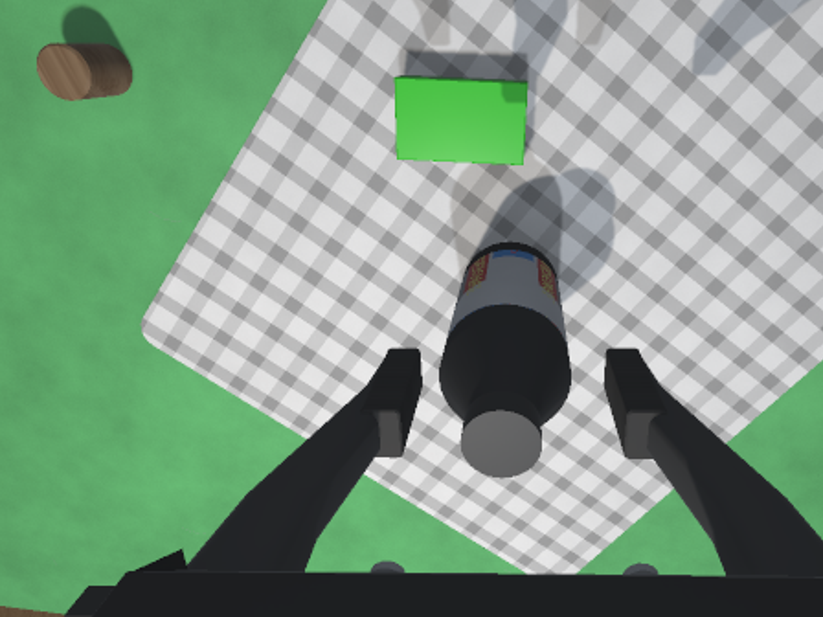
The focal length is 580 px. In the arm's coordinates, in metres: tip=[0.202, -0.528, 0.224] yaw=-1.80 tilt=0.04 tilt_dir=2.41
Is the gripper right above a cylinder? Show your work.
Cylinder: pixel (83, 70)
Going straight down, the gripper lands at: (518, 213)
Offset right in the picture ≈ -0.212 m
Offset up in the picture ≈ 0.080 m
Picture right, in the arm's axes = (cos(yaw), sin(yaw)) = (cos(-1.80), sin(-1.80)) = (-0.227, -0.974)
Picture up, in the arm's axes = (-sin(yaw), cos(yaw)) = (0.974, -0.227)
Move = offset right × picture right + offset up × picture up = -0.212 × (-0.227, -0.974) + 0.080 × (0.974, -0.227) = (0.126, 0.188) m
New position = tip + move = (0.202, -0.528) + (0.126, 0.188) = (0.328, -0.340) m
Length of the move = √(0.126² + 0.188²) = 0.226 m
Lined up (within 0.02 m)? 0.226 ≥ 0.02, so no
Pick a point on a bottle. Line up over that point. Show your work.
Bottle: pixel (506, 358)
Going straight down, the gripper lands at: (518, 213)
Offset right in the picture ≈ -0.003 m
Offset up in the picture ≈ -0.026 m
Picture right, in the arm's axes = (cos(yaw), sin(yaw)) = (cos(-1.80), sin(-1.80)) = (-0.227, -0.974)
Picture up, in the arm's axes = (-sin(yaw), cos(yaw)) = (0.974, -0.227)
Move = offset right × picture right + offset up × picture up = -0.003 × (-0.227, -0.974) + (-0.026) × (0.974, -0.227) = (-0.025, 0.009) m
New position = tip + move = (0.202, -0.528) + (-0.025, 0.009) = (0.177, -0.519) m
Length of the move = √((-0.025)² + 0.009²) = 0.027 m
Lined up before moving (within 0.02 m)? 0.027 ≥ 0.02, so no
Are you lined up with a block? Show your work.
Block: pixel (460, 120)
Going straight down, the gripper lands at: (518, 213)
Offset right in the picture ≈ -0.029 m
Offset up in the picture ≈ 0.055 m
Picture right, in the arm's axes = (cos(yaw), sin(yaw)) = (cos(-1.80), sin(-1.80)) = (-0.227, -0.974)
Picture up, in the arm's axes = (-sin(yaw), cos(yaw)) = (0.974, -0.227)
Move = offset right × picture right + offset up × picture up = -0.029 × (-0.227, -0.974) + 0.055 × (0.974, -0.227) = (0.060, 0.016) m
New position = tip + move = (0.202, -0.528) + (0.060, 0.016) = (0.262, -0.512) m
Length of the move = √(0.060² + 0.016²) = 0.062 m
Lined up (within 0.02 m)? 0.062 ≥ 0.02, so no
